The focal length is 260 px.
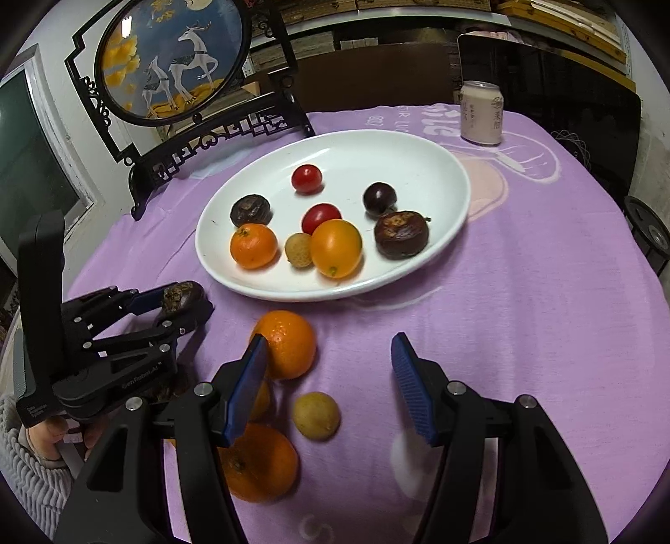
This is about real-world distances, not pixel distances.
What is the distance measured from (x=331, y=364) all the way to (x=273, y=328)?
43 mm

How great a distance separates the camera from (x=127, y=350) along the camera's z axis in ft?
0.398

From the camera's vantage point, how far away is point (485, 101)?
23.6 cm

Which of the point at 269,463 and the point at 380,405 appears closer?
the point at 269,463

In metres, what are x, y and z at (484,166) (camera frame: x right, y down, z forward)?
(0.179, -0.126, 0.245)

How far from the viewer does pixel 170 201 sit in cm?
38.2

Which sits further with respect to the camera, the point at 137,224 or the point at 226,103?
the point at 226,103

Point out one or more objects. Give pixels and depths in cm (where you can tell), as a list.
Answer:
- black carved stand (176, 59)
- drink can (482, 113): 25.1 cm
- small tan fruit (315, 415): 11.3 cm
- plate (452, 176): 20.0 cm

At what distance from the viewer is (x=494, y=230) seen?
181 millimetres

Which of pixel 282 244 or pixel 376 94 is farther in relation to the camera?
pixel 376 94

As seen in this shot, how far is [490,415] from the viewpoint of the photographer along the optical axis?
0.210 ft

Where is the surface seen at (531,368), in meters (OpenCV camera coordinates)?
(0.116, 0.055, 0.109)

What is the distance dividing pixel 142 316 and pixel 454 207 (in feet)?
0.999

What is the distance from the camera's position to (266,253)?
0.629ft

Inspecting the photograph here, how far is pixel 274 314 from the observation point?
13.9 centimetres

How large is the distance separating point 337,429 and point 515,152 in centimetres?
37.6

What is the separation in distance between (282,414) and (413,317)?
100mm

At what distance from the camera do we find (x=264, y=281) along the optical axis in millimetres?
193
